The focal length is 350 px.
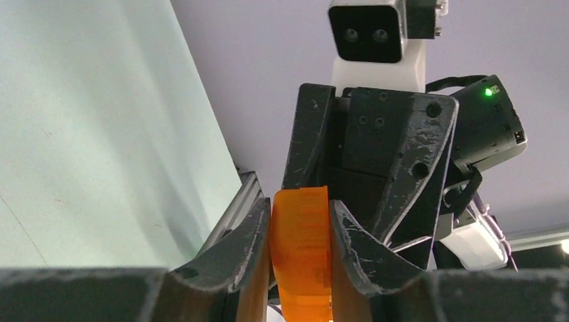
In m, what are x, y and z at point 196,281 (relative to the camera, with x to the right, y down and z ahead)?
(-0.017, 0.024, 0.070)

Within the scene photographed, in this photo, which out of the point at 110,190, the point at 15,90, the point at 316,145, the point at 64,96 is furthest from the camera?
the point at 110,190

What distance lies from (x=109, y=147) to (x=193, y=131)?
20.2 cm

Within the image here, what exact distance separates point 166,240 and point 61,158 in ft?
0.56

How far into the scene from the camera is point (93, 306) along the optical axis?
0.109ft

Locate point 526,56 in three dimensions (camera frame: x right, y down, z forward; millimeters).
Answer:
(444, -191, 610)

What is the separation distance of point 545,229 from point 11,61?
0.94 metres

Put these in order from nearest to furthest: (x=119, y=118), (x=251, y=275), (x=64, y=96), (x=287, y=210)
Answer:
1. (x=251, y=275)
2. (x=287, y=210)
3. (x=64, y=96)
4. (x=119, y=118)

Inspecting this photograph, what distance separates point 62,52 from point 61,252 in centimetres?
20.4

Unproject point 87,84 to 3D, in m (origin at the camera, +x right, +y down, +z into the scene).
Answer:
(-0.217, -0.084, 0.401)

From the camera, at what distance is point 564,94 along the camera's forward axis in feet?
2.04

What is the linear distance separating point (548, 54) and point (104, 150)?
2.401 ft

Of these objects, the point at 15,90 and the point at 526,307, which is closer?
the point at 526,307

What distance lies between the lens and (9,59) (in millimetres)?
322

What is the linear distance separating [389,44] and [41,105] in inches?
12.56

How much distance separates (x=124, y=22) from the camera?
492 millimetres

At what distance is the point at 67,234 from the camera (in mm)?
334

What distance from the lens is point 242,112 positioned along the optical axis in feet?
2.51

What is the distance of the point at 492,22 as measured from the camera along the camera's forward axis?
0.60 meters

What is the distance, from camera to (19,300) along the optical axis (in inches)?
1.34

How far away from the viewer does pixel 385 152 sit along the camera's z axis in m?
0.20

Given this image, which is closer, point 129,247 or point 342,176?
point 342,176

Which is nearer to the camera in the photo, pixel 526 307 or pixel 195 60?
pixel 526 307
